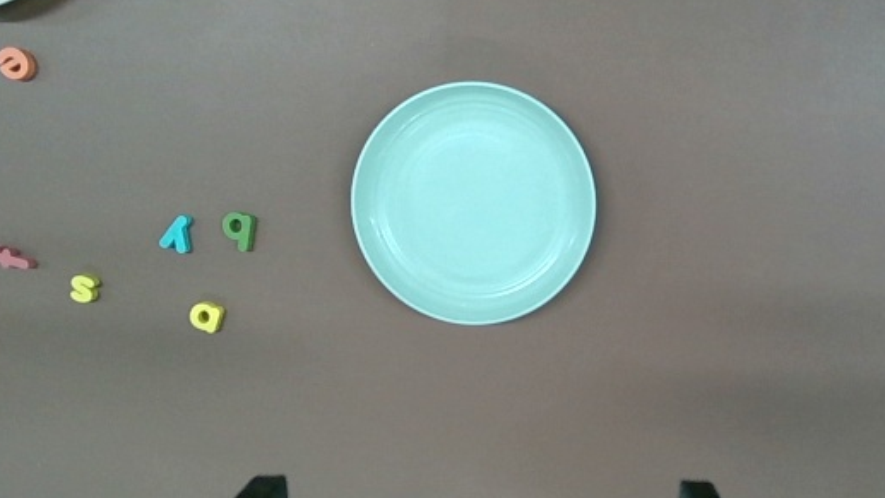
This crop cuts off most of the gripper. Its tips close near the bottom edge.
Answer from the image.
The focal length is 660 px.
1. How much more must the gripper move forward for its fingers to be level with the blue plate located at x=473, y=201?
The along-axis distance from the fingertips to the blue plate located at x=473, y=201 works out to 40.3 centimetres.
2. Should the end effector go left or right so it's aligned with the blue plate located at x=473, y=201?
Relative to the gripper, the blue plate located at x=473, y=201 is on the left.
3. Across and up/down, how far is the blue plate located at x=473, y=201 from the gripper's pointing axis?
The sideways and vertical offset from the gripper's axis to the blue plate located at x=473, y=201 is 3.6 centimetres to the left and 5.8 centimetres up.
